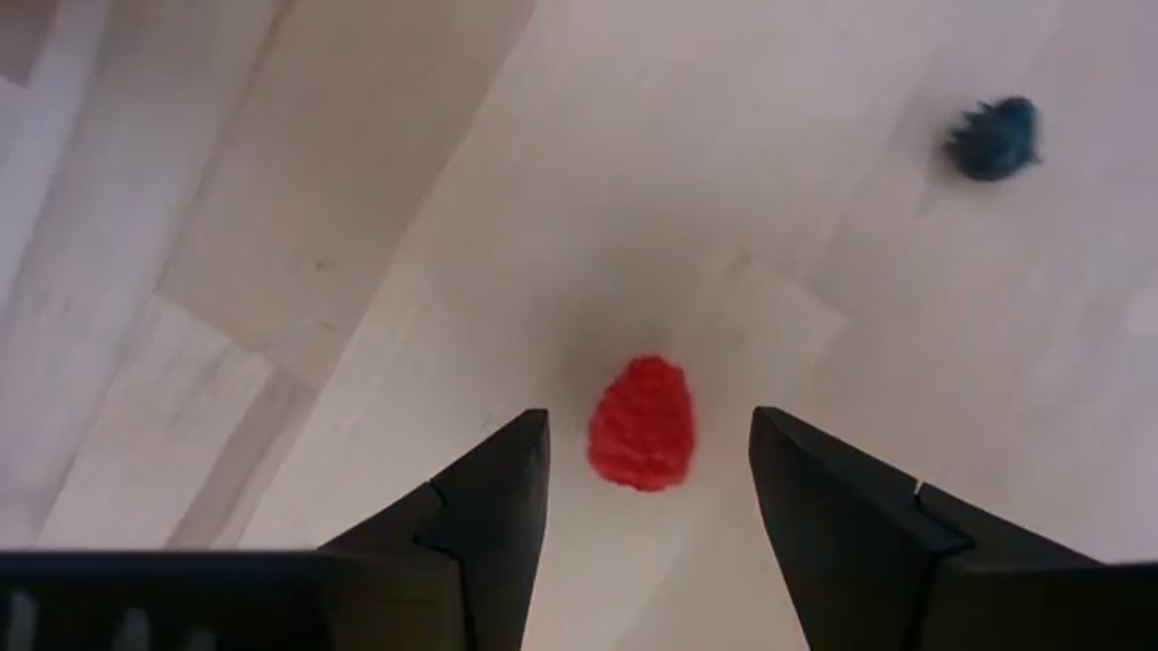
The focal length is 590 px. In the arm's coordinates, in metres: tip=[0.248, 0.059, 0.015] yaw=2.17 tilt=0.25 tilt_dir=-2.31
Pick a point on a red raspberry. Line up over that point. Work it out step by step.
Red raspberry: pixel (645, 422)
Where the gripper would land: (636, 417)
Error right in the image ≈ 0.002 m
Error up in the image ≈ -0.001 m
Image right, in the arm's axes = (cos(yaw), sin(yaw)) = (cos(2.17), sin(2.17)) = (-0.564, 0.826)
Image up, in the arm's axes = (-sin(yaw), cos(yaw)) = (-0.826, -0.564)
Move = error right × image right + error up × image up = 0.002 × (-0.564, 0.826) + (-0.001) × (-0.826, -0.564) = (0.000, 0.002) m
Target = tip + move = (0.248, 0.059) + (0.000, 0.002) = (0.248, 0.061) m
Distance to move = √(0.000² + 0.002²) = 0.002 m
Lined up to begin with (within 0.02 m)? 0.002 < 0.02, so yes
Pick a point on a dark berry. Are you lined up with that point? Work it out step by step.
Dark berry: pixel (994, 138)
Where the gripper would land: (636, 417)
Error right in the image ≈ 0.071 m
Error up in the image ≈ 0.057 m
Image right, in the arm's axes = (cos(yaw), sin(yaw)) = (cos(2.17), sin(2.17)) = (-0.564, 0.826)
Image up, in the arm's axes = (-sin(yaw), cos(yaw)) = (-0.826, -0.564)
Move = error right × image right + error up × image up = 0.071 × (-0.564, 0.826) + 0.057 × (-0.826, -0.564) = (-0.087, 0.026) m
Target = tip + move = (0.248, 0.059) + (-0.087, 0.026) = (0.161, 0.085) m
Distance to move = √((-0.087)² + 0.026²) = 0.091 m
Lined up (within 0.02 m)? 0.091 ≥ 0.02, so no
